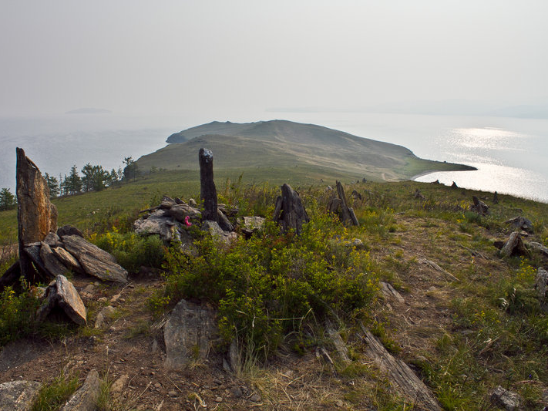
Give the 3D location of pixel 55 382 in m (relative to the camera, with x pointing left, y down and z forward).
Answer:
(2.35, 1.91, 3.13)

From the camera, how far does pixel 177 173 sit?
76846 mm

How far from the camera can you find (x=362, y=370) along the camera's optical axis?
3.73m

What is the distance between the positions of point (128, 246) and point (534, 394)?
7056 mm

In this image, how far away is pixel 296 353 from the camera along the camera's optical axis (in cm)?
404

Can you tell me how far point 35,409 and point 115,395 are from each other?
70 cm

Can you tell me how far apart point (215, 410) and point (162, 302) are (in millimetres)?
1886

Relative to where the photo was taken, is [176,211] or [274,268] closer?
[274,268]

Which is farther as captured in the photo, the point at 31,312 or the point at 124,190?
the point at 124,190

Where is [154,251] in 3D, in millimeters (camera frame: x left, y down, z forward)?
(2616, 1014, 6440)

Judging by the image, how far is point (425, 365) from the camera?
13.0 feet

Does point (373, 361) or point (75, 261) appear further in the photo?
point (75, 261)

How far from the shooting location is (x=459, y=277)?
6.81 m

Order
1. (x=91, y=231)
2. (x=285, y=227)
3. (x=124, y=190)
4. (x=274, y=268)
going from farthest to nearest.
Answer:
(x=124, y=190), (x=91, y=231), (x=285, y=227), (x=274, y=268)

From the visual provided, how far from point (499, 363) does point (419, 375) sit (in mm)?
1141

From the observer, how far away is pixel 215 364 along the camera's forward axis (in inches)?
147

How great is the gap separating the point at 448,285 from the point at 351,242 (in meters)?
2.29

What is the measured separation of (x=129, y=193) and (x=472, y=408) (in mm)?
50536

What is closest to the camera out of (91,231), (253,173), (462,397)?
(462,397)

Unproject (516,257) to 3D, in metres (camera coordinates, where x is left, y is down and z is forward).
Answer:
(-6.25, 1.36, 8.00)

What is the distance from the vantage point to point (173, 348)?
387cm

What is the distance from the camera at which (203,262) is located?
489cm

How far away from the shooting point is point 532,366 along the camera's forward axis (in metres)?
4.02
